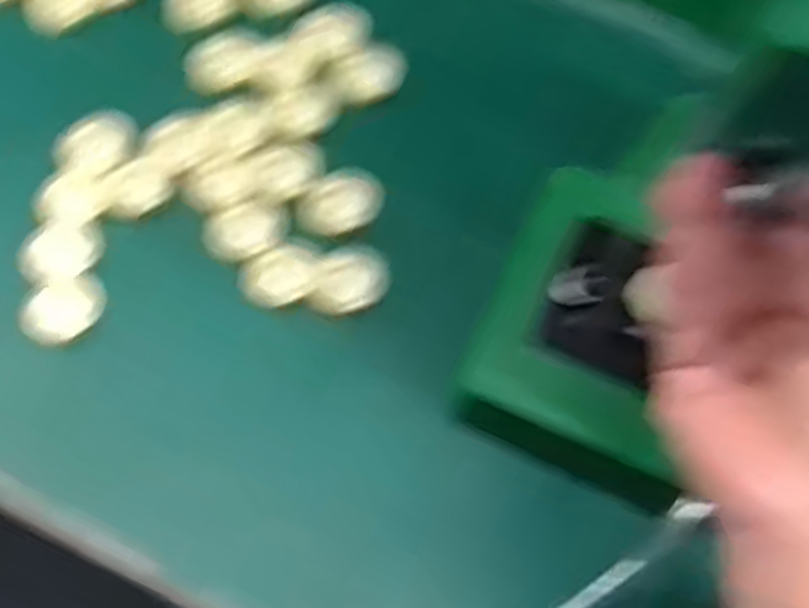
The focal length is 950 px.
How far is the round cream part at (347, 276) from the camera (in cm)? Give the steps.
Endpoints: (314, 282), (390, 281)
Real size ≈ 3.6 cm
Apparent size = √((390 - 314)² + (282 - 281)²) = 76 px
Distance = focal length × real size / apparent size = 950 × 3.6 / 76 = 45.0 cm
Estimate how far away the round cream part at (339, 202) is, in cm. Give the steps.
Endpoints: (295, 202), (383, 202)
Real size ≈ 4.4 cm
Apparent size = 383 - 295 = 88 px
Distance = focal length × real size / apparent size = 950 × 4.4 / 88 = 47.5 cm
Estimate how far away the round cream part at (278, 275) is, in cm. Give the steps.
Endpoints: (240, 275), (315, 275)
Real size ≈ 3.7 cm
Apparent size = 315 - 240 = 75 px
Distance = focal length × real size / apparent size = 950 × 3.7 / 75 = 46.9 cm
